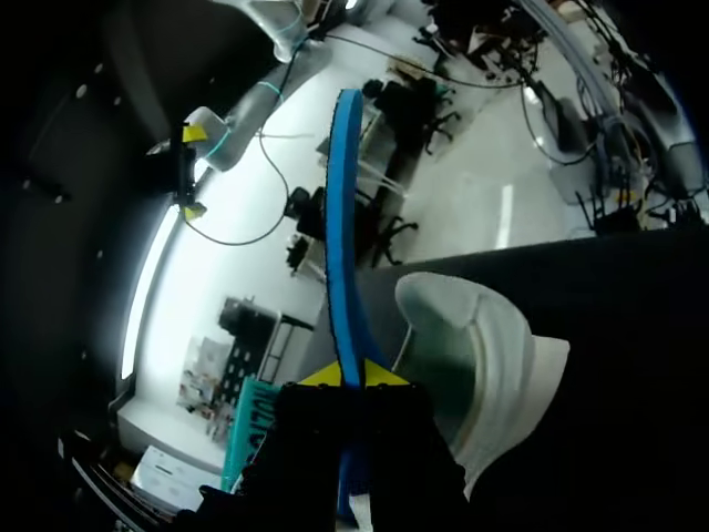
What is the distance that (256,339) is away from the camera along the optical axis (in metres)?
2.331

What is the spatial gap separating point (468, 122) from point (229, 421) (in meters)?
4.577

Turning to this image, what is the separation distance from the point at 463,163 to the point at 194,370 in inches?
152.59

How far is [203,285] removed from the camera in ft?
8.158

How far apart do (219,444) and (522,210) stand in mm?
4206

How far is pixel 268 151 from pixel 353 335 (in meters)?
3.456

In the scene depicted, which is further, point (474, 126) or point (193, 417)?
point (193, 417)

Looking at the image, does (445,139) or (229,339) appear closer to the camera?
(445,139)

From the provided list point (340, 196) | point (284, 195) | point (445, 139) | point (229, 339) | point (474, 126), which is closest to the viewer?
point (340, 196)

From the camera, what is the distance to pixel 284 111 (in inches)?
114.34

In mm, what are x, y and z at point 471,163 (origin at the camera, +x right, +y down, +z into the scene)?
(951, -908, 1626)

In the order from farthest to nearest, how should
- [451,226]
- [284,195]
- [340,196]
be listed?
[284,195], [451,226], [340,196]

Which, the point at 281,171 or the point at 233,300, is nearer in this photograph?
the point at 233,300

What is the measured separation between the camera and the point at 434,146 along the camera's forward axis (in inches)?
95.12

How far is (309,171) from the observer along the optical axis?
2.980 metres

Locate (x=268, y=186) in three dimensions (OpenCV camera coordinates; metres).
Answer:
(-1.164, -1.136, 2.794)

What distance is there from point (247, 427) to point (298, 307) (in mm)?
2588

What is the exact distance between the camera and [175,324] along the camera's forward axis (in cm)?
233.3

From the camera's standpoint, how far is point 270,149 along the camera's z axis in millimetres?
2823

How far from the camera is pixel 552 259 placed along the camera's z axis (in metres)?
0.142

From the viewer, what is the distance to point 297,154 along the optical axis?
9.627ft

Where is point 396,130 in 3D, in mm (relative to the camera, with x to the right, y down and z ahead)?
(536, -1948, 2745)

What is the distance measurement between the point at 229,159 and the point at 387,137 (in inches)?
142.74
